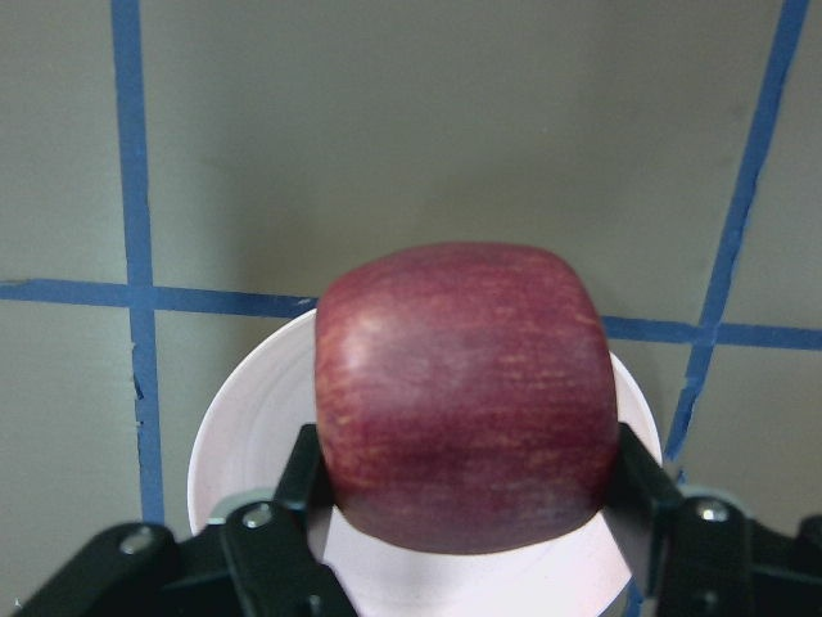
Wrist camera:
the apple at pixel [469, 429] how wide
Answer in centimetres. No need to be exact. roughly 7 centimetres
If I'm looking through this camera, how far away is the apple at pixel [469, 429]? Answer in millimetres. Close to 125 millimetres.
